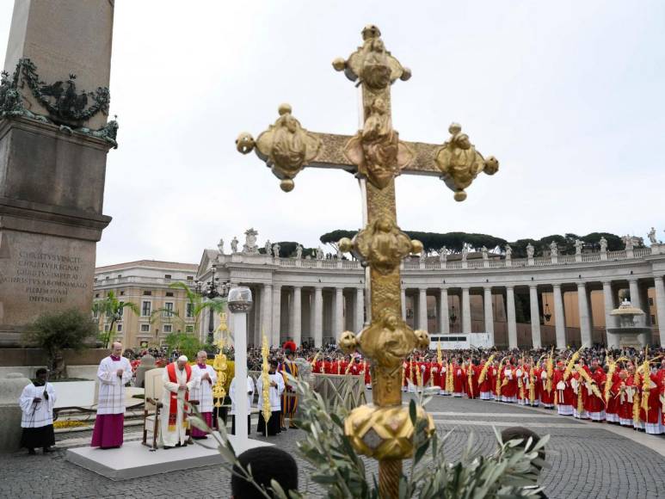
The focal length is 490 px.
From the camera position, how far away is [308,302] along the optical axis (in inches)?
2965

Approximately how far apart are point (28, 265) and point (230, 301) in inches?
271

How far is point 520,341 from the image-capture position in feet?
252

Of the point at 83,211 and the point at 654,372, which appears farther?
the point at 654,372

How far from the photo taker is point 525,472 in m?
2.44

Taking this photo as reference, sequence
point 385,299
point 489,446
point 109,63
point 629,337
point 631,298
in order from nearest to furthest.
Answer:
point 385,299 → point 489,446 → point 109,63 → point 629,337 → point 631,298

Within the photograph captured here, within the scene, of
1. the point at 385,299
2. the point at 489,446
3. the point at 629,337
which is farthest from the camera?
the point at 629,337

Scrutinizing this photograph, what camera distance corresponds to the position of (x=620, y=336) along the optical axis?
127ft

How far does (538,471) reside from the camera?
247cm

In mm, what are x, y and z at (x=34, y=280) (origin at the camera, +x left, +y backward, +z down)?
(7508, -12234, 792)

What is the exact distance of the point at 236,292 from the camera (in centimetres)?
868

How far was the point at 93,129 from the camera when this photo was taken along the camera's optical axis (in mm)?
13867

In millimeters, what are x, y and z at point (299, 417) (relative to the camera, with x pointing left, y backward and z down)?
(166, -2461, 853)

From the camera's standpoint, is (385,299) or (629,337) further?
(629,337)

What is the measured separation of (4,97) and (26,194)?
8.33 feet

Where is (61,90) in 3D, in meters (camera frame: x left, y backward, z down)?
(7.45, -13.34, -4.36)

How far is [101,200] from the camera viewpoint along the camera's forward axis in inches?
541

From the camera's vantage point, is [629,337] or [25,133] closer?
[25,133]

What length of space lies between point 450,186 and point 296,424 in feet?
5.79

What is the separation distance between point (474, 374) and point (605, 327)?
57648 mm

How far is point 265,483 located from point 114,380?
31.3 ft

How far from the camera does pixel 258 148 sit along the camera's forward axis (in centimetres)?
264

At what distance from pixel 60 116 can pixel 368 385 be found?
22.3m
